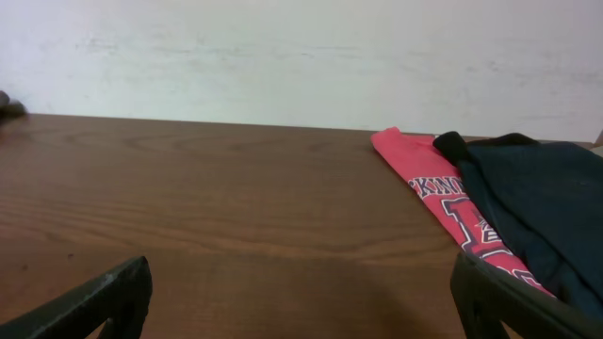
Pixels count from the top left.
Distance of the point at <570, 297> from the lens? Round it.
About 0.26 meters.
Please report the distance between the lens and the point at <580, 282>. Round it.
Its depth is about 0.26 meters.
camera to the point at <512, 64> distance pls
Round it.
Looks like 0.53 meters.
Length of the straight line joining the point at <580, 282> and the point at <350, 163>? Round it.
Somewhere around 0.30 meters.
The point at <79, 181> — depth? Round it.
It's 0.43 meters away.
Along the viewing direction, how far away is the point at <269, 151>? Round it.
Looks like 0.52 meters.
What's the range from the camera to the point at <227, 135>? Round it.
Maybe 0.57 meters.
